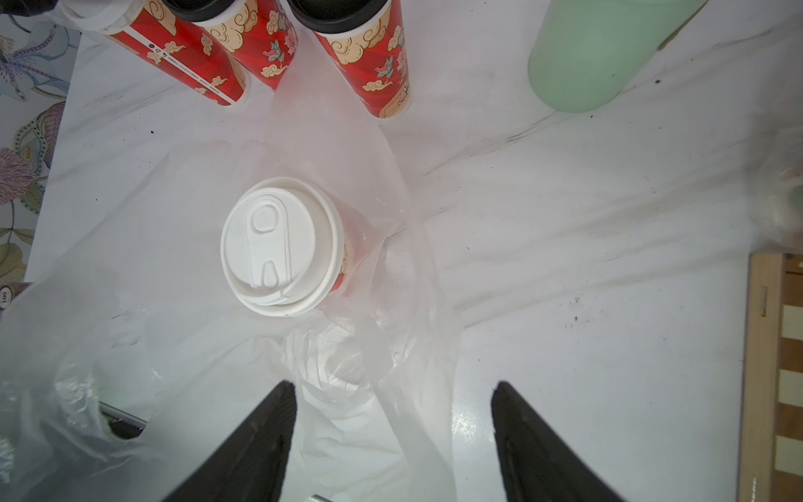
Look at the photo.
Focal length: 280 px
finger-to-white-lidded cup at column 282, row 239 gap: 120 millimeters
